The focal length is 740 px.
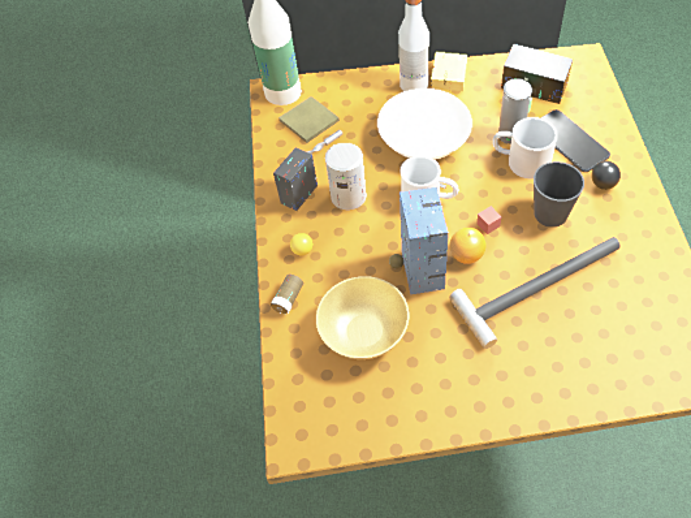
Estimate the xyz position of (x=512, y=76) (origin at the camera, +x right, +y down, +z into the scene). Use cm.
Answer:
(34.6, -38.1, 151.3)

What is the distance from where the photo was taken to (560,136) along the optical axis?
57.44 inches

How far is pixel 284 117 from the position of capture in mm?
1538

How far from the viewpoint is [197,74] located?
2.853 metres

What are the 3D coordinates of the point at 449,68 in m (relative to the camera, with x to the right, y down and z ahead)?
(0.221, -0.406, 1.559)

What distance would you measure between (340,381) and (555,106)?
0.747m

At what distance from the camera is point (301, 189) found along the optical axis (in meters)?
1.392

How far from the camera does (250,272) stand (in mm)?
2347

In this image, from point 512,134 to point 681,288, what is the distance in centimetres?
42.0

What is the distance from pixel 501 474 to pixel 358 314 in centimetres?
89.4

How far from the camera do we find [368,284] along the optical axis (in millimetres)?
1267

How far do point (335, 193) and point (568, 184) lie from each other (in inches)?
16.90

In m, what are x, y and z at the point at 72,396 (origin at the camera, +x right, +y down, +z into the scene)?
(-0.746, 0.377, 2.171)

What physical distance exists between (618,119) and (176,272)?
1.436 m

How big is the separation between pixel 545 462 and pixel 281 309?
1.022 metres

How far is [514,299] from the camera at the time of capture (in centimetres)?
124.8

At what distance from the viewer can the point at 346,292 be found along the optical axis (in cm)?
127.1

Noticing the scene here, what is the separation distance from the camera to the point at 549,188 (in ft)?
4.445
